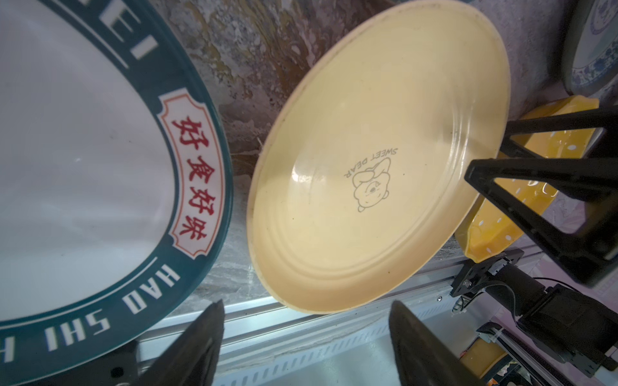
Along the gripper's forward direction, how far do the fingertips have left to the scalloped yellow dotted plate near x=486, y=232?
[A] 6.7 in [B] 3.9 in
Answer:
A
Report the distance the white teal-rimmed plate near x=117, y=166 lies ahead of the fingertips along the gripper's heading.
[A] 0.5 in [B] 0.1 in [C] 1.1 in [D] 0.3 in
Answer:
C
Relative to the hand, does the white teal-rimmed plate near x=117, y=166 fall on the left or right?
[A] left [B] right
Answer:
A
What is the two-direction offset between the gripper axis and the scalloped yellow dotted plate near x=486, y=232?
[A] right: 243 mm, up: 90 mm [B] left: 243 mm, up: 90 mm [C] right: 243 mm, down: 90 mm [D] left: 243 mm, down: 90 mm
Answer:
C
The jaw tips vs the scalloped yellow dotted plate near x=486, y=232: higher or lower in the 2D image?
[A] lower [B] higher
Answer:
A
